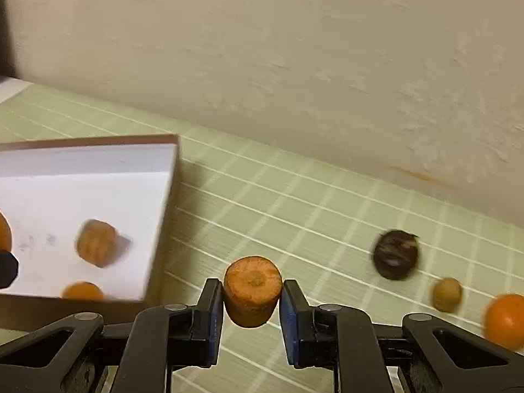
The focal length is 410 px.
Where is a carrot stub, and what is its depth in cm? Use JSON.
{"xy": [252, 297], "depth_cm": 13.1}
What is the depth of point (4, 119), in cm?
54.4
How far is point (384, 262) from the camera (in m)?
0.30
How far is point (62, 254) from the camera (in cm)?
33.0
